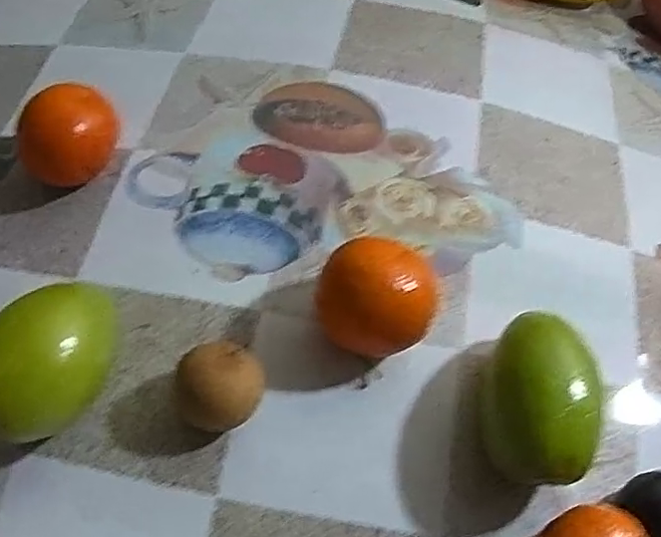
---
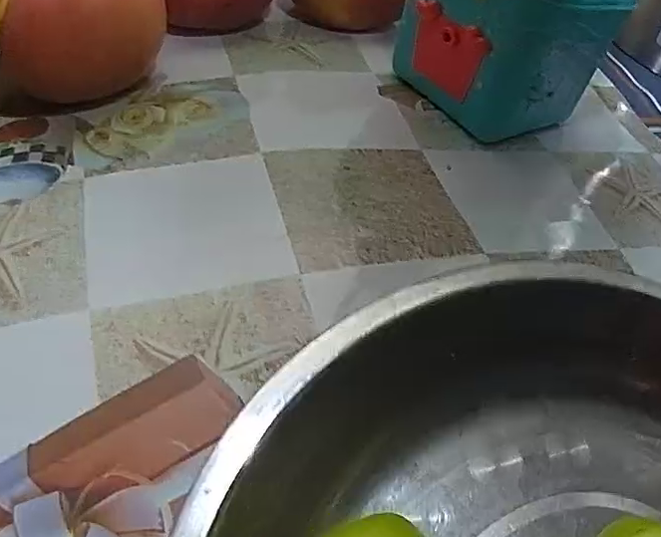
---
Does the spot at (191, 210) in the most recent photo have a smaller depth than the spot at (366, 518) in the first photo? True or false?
false
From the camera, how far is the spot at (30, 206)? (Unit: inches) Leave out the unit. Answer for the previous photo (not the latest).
8.4
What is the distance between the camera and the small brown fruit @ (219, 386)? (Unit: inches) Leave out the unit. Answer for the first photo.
6.2
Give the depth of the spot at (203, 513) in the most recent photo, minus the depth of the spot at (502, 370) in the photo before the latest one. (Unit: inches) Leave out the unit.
-2.0
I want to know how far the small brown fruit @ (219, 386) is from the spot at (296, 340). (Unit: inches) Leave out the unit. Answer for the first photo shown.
1.5
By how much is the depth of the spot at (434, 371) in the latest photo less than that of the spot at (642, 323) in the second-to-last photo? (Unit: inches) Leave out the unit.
1.8
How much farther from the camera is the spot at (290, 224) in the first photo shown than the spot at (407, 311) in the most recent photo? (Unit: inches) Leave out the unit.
2.4
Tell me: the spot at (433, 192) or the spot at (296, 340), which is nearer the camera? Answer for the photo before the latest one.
spot at (296, 340)
